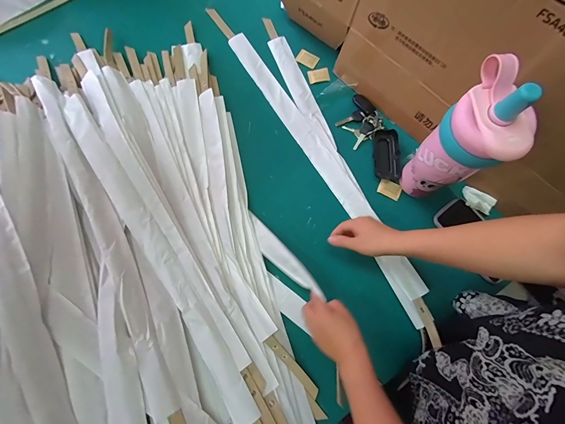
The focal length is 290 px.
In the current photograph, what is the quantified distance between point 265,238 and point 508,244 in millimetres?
390

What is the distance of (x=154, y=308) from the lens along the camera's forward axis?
0.476m

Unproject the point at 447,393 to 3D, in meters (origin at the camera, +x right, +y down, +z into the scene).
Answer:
(0.226, 0.249, 0.396)

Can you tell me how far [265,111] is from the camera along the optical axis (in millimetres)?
674

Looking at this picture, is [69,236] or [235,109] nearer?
[69,236]

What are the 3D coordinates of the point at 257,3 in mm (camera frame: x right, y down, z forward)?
(-66, -549, 761)

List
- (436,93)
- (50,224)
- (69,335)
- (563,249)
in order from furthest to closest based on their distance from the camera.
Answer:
(436,93) > (50,224) > (69,335) > (563,249)

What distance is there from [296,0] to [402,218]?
541 mm

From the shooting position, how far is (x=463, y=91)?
0.523 m

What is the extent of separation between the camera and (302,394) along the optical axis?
21.27 inches

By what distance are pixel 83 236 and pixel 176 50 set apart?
510mm

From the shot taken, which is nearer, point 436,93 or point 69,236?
point 69,236

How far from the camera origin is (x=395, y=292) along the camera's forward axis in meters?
0.568

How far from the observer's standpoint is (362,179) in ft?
2.040

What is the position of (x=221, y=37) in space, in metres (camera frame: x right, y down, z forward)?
(-0.156, -0.443, 0.732)

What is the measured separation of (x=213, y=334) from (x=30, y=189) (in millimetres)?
375

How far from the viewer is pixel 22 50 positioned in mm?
748

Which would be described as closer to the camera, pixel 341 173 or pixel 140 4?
pixel 341 173

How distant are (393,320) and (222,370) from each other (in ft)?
1.093

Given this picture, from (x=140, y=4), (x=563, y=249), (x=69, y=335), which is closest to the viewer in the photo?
(x=563, y=249)

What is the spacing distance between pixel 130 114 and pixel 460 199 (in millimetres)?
715

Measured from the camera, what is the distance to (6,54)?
75.4 cm

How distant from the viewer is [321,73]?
69.5cm
